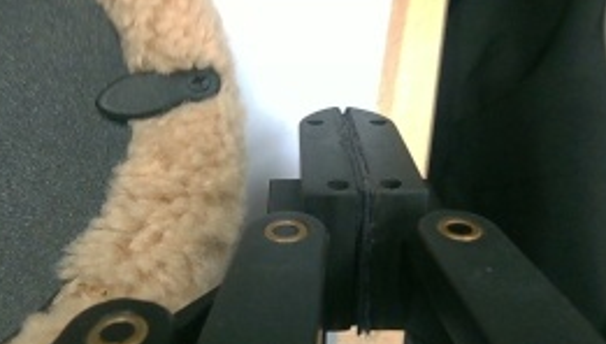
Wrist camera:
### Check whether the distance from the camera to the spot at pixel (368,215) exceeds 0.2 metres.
No.

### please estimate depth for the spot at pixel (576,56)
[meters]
0.20

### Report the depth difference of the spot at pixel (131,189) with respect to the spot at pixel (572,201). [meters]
-0.09

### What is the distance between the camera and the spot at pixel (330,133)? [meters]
0.11

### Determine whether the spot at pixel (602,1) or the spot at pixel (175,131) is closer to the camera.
spot at pixel (175,131)

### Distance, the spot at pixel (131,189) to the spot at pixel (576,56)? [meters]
0.18

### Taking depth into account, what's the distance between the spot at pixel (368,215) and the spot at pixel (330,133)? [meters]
0.03

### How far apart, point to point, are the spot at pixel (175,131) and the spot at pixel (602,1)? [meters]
0.19

